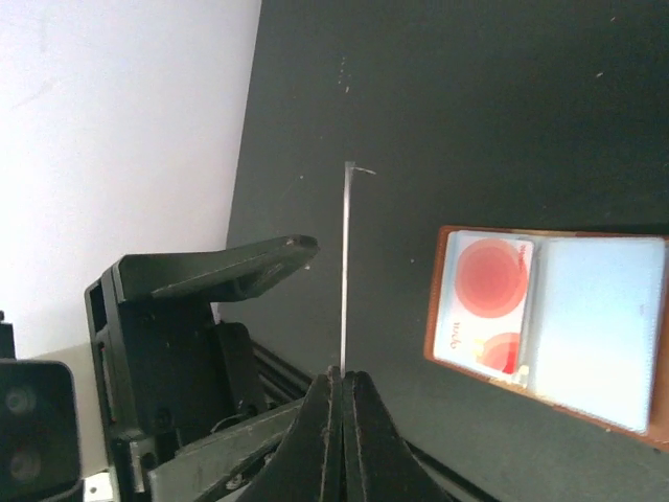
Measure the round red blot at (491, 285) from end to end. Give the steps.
Real size ≈ 5.2 cm
Endpoints: (491, 238), (491, 317)
Size in pixels = 317 - 238 = 79 px
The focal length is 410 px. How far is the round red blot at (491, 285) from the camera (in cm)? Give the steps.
Distance from the camera = focal length × real size / size in pixels = 410 × 5.2 / 79 = 27.0 cm
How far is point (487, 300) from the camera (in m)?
0.27
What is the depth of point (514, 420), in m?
0.26
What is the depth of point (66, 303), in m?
0.61
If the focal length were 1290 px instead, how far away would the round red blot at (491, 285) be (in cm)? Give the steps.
Distance from the camera = focal length × real size / size in pixels = 1290 × 5.2 / 79 = 84.9 cm
